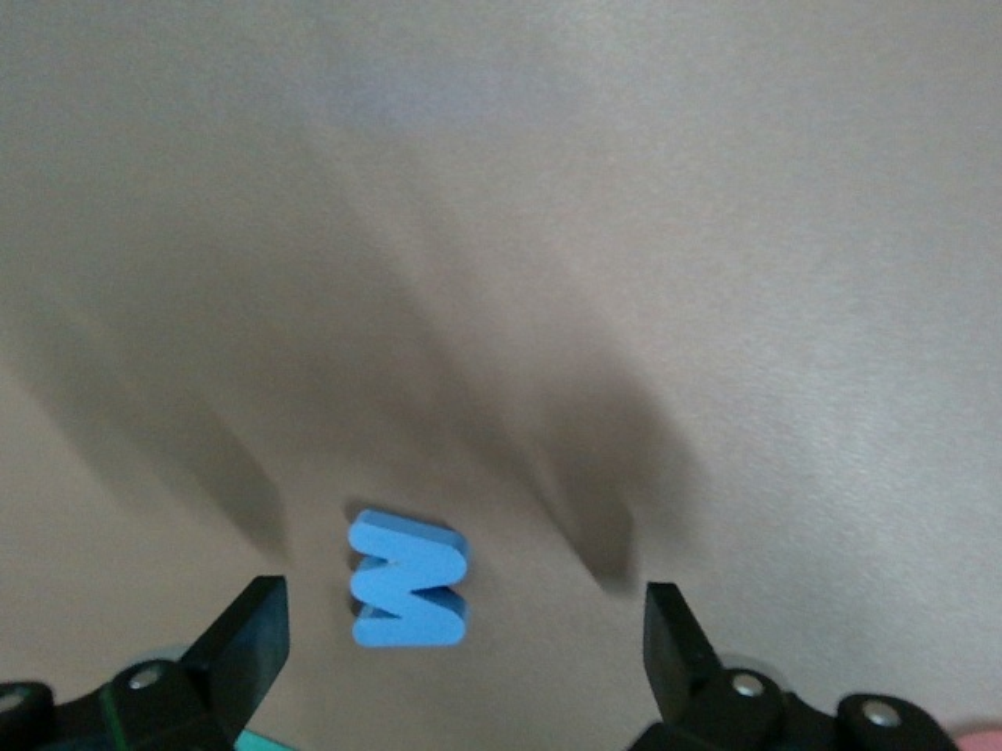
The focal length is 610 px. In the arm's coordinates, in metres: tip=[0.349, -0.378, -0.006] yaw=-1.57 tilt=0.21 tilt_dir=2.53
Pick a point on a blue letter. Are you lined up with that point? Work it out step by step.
Blue letter: at (409, 567)
Spot straight below the gripper: (467, 611)
Offset right in the picture ≈ -0.014 m
Offset up in the picture ≈ 0.015 m
Picture right, in the arm's axes = (cos(yaw), sin(yaw)) = (cos(-1.57), sin(-1.57)) = (0.001, -1.000)
Picture up, in the arm's axes = (-sin(yaw), cos(yaw)) = (1.000, 0.001)
Move = offset right · picture right + offset up · picture up = -0.014 · (0.001, -1.000) + 0.015 · (1.000, 0.001) = (0.015, 0.014) m
New position = tip + move = (0.349, -0.378) + (0.015, 0.014) = (0.364, -0.364) m
Distance to move = √(0.015² + 0.014²) = 0.021 m
Lined up (within 0.02 m)? 0.021 ≥ 0.02, so no
